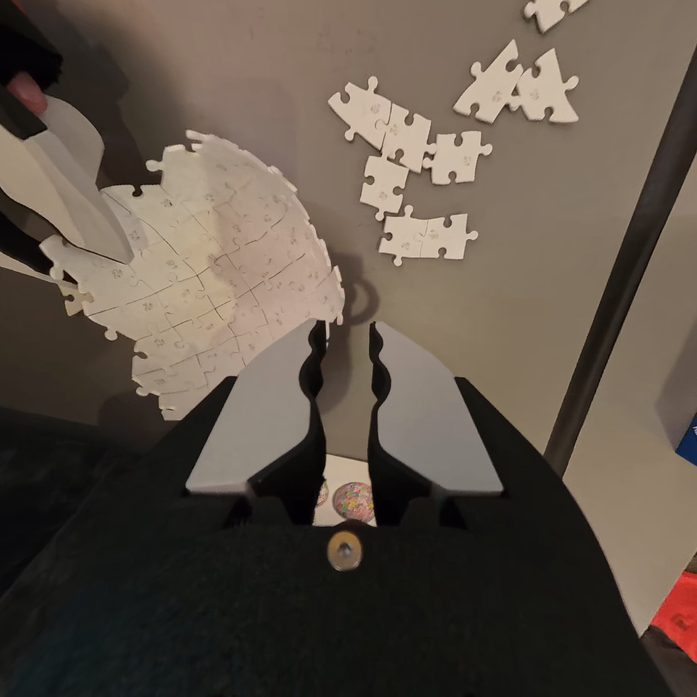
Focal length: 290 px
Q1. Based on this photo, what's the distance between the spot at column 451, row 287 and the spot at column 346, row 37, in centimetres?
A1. 16

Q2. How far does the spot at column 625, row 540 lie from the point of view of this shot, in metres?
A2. 0.29

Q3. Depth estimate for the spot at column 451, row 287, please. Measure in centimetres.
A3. 21

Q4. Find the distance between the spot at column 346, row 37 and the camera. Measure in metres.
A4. 0.17

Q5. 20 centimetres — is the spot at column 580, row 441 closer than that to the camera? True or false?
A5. False

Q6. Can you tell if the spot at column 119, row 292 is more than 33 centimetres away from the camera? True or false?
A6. False

